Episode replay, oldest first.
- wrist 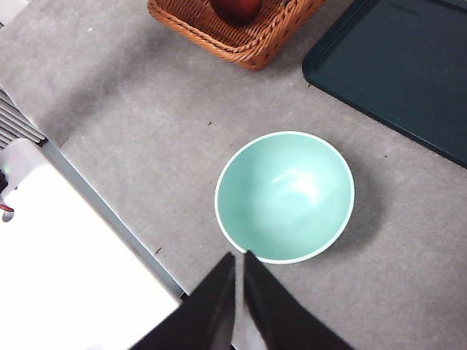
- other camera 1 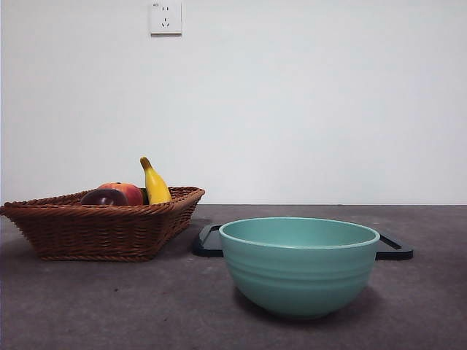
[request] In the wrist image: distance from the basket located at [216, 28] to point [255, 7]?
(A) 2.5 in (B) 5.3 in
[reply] A
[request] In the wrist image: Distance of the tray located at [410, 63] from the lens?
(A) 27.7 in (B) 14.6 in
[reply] B
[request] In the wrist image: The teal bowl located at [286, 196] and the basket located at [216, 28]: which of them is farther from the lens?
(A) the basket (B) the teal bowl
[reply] A
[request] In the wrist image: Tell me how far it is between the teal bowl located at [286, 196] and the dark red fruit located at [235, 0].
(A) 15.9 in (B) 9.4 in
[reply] B
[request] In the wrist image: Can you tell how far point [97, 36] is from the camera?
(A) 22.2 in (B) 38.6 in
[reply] A
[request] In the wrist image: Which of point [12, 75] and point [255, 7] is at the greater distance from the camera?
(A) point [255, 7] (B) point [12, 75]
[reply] B
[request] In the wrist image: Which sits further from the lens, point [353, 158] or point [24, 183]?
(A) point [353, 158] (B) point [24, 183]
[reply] B
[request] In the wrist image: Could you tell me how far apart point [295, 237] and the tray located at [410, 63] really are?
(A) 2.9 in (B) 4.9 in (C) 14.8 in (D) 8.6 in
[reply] D
